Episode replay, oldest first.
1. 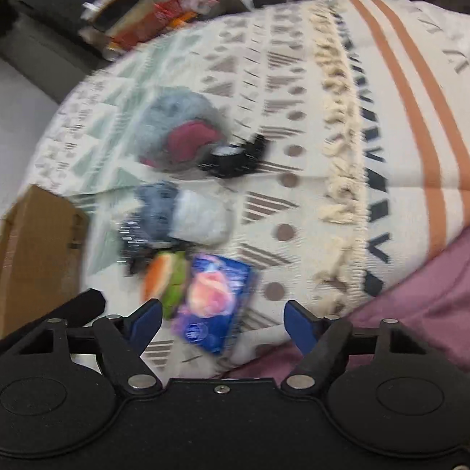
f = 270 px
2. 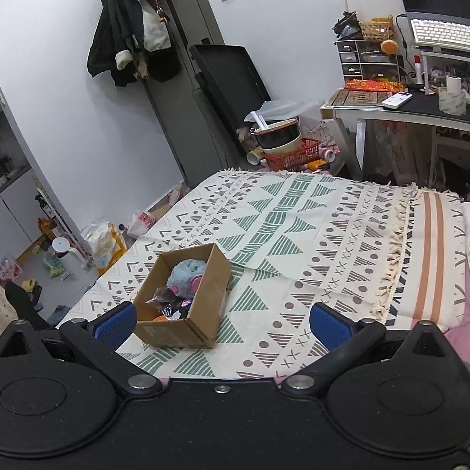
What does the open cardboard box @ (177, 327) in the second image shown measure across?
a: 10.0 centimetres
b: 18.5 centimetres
b
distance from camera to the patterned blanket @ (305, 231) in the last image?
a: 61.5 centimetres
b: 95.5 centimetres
a
